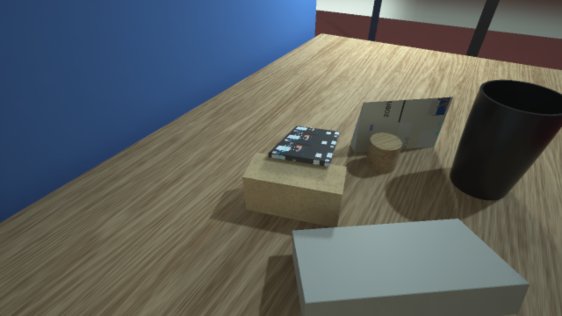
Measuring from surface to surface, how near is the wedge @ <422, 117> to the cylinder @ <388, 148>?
1.1 cm.
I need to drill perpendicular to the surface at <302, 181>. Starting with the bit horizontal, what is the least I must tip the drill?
90°.
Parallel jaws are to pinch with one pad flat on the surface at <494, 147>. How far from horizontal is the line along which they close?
3°.
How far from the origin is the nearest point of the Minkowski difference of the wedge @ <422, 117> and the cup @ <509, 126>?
4.4 cm.
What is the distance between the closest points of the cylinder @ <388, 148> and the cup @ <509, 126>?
6.8 cm.
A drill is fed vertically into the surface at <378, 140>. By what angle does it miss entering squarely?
0°.
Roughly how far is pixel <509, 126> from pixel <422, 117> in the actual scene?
12.7 cm.
